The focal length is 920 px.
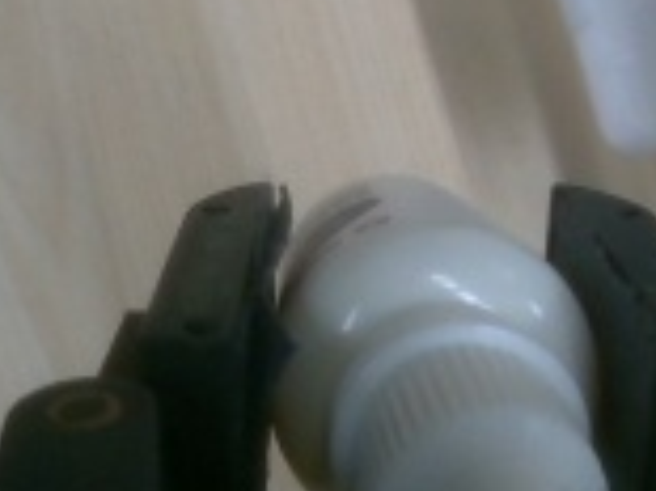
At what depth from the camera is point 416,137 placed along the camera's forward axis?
217 mm

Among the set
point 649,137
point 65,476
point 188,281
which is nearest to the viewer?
point 65,476

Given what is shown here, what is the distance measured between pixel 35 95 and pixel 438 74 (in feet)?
0.306

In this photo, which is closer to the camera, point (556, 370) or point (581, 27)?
point (556, 370)

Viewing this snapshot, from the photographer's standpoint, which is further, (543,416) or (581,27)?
(581,27)

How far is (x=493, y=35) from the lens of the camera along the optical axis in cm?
21.5

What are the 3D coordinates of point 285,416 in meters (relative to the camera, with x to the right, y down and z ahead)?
(-0.004, 0.016, 0.087)

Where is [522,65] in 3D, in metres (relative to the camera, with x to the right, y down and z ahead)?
(0.046, -0.043, 0.216)

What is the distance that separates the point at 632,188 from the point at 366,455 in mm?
168

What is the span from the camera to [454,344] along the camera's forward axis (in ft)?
0.255

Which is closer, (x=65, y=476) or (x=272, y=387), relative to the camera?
(x=65, y=476)

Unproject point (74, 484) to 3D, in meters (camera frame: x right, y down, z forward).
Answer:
(-0.017, 0.016, 0.063)

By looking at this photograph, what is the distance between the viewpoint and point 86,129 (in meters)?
0.211

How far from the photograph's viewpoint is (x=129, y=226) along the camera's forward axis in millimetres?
215

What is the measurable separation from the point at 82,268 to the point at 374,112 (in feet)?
0.255

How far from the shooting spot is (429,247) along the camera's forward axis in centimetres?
8.7

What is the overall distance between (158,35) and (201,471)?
0.494 ft

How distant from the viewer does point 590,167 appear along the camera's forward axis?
222 millimetres

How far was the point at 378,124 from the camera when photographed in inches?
8.50

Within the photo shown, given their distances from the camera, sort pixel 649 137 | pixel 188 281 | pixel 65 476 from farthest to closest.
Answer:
pixel 649 137 > pixel 188 281 > pixel 65 476

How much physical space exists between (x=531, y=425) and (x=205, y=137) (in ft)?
0.507

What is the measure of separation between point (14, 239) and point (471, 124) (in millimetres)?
110

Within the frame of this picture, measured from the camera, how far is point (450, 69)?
21.5 cm
